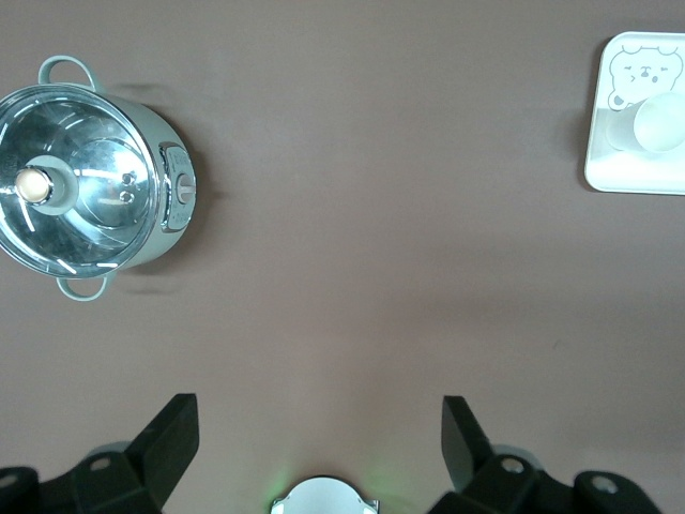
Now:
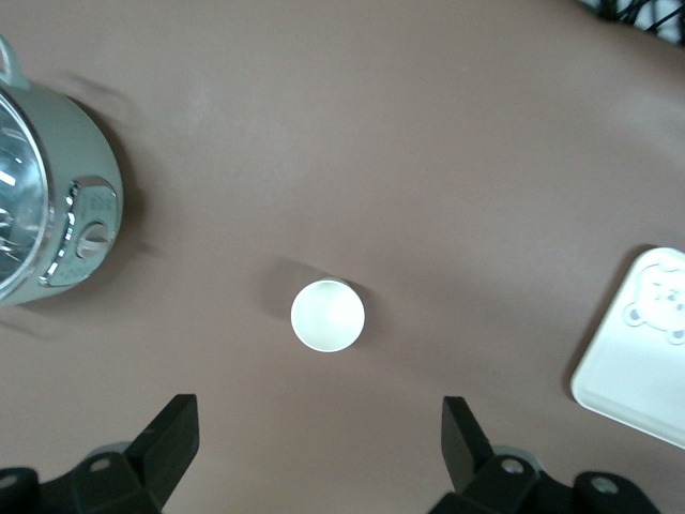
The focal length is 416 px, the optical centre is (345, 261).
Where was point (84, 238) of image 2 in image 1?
[179, 185]
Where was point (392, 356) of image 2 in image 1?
[433, 208]
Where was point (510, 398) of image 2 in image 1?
[540, 208]
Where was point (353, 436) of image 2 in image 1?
[427, 284]
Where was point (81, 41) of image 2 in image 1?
[119, 57]
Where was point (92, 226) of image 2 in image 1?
[181, 176]
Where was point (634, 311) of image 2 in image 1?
[616, 97]
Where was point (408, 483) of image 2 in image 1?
[483, 307]
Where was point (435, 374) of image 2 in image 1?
[472, 210]
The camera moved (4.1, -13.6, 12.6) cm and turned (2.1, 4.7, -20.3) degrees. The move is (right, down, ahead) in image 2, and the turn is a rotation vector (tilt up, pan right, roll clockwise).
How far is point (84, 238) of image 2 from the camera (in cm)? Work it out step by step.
Same point in image 1: (179, 185)
Lens distortion: small
With the camera's turn undone = (179, 185) rotated by (-2.1, -4.7, 20.3) degrees = (176, 138)
Shift in y = 138 - 238 = -100 px
Pixels from centre = 138 - 261 = -123 px
Depth = (focal length × move down - pixels from centre × move ahead) / shift = (416 × (-13.6) - (-123) × 12.6) / (-100) = (-5657.6 - (-1549.8)) / (-100) = -4107.8 / (-100) = 41.1 cm
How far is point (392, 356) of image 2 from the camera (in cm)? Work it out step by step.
Same point in image 1: (433, 208)
Lens distortion: small
With the camera's turn undone = (433, 208) rotated by (-2.1, -4.7, 20.3) degrees = (408, 251)
Shift in y = 251 - 356 = -105 px
Pixels from centre = 251 - 261 = -10 px
Depth = (focal length × move down - pixels from centre × move ahead) / shift = (416 × (-13.6) - (-10) × 12.6) / (-105) = (-5657.6 - (-126)) / (-105) = -5531.6 / (-105) = 52.7 cm
